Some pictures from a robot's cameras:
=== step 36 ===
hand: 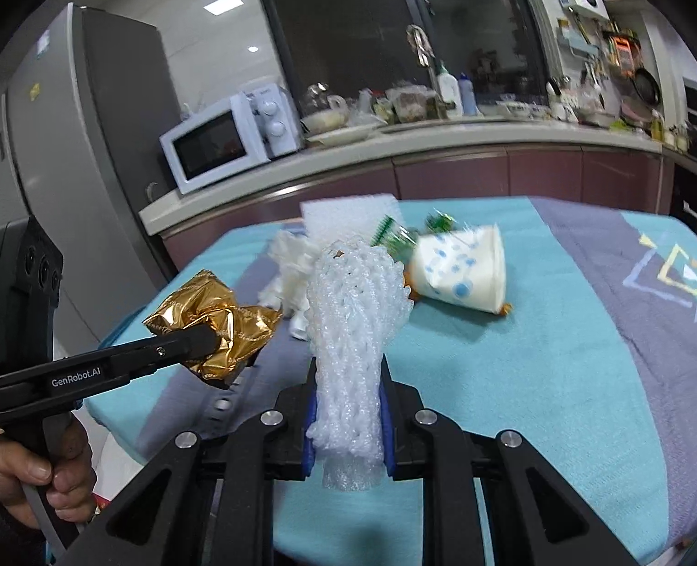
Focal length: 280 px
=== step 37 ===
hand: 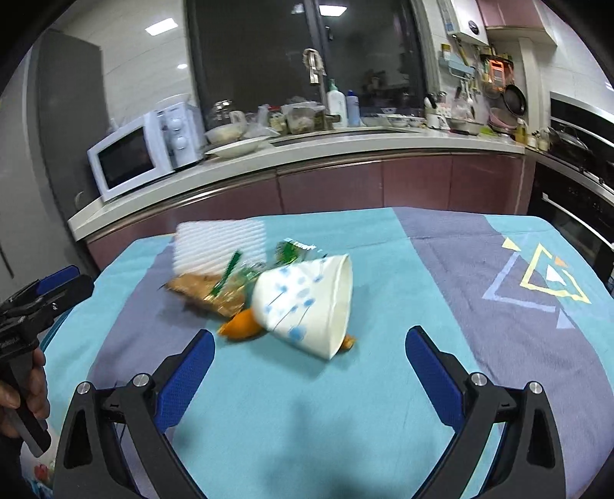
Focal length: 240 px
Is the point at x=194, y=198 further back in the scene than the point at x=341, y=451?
Yes
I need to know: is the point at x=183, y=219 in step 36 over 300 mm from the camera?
Yes
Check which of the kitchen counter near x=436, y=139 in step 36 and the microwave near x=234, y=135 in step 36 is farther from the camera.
The microwave
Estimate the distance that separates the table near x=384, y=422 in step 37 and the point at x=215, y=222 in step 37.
260 mm
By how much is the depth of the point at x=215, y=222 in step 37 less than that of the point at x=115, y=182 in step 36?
305 mm
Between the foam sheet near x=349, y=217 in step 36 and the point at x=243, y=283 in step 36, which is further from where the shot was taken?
The point at x=243, y=283 in step 36
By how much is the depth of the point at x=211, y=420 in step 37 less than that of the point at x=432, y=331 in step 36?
66 mm
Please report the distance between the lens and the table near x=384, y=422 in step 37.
122 mm
